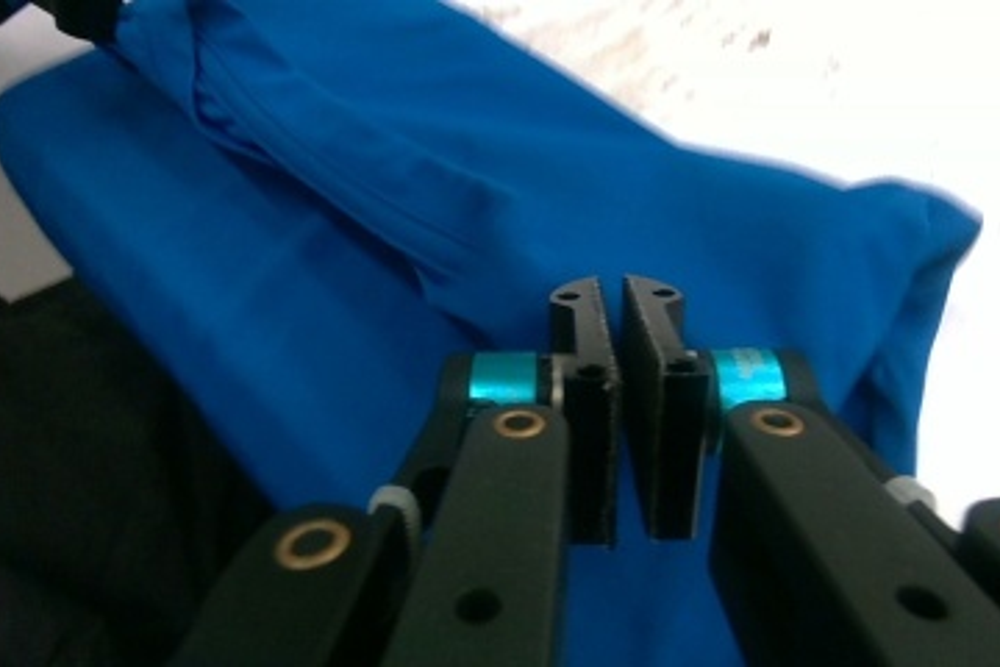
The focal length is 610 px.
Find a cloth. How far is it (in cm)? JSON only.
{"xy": [323, 182], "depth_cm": 17.2}
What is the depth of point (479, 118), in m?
0.207
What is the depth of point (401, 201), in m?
0.167
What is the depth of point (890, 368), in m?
0.148
